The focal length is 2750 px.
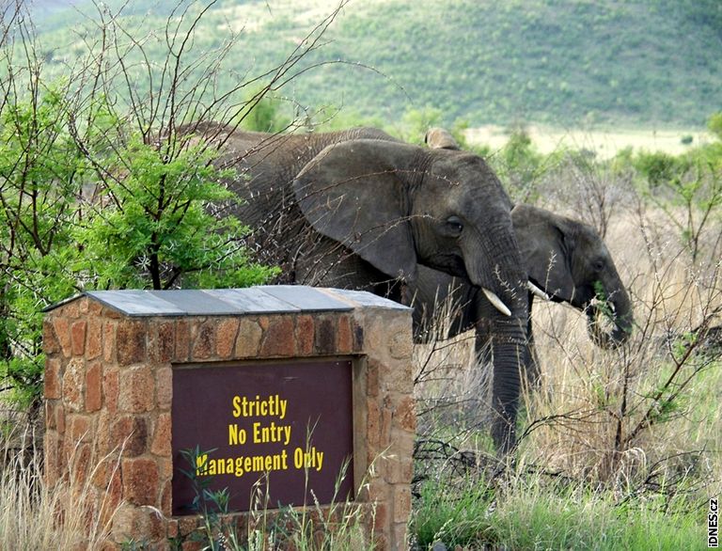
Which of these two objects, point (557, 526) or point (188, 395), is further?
point (557, 526)

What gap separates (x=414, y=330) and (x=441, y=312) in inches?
29.1

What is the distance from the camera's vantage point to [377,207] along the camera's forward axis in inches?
875

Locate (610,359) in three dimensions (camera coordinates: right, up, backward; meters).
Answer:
(1.75, -0.59, -19.25)

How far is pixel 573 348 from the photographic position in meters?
22.7

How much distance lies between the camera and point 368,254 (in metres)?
21.7

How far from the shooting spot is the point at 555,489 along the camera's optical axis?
52.9 ft

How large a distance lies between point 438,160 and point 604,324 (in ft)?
11.3

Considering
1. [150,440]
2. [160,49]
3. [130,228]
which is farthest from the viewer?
[160,49]

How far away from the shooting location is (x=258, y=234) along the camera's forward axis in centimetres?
1966

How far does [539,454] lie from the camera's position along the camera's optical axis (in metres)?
17.8

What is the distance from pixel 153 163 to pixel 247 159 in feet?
28.9

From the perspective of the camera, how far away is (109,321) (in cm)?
1126

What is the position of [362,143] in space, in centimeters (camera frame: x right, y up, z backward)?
(1, 107, -2222)

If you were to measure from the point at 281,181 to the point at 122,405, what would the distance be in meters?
11.7

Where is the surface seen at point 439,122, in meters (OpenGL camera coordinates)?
(2.04, 3.97, -71.44)

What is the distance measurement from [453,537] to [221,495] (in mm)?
2697

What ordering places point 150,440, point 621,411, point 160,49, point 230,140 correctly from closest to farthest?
1. point 150,440
2. point 621,411
3. point 230,140
4. point 160,49

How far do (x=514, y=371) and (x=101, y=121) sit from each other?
6962 mm

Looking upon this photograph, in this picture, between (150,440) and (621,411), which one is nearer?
(150,440)

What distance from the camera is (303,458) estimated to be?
12.0 meters

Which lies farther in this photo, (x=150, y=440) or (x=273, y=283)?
(x=273, y=283)

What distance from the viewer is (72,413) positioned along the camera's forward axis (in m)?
11.7
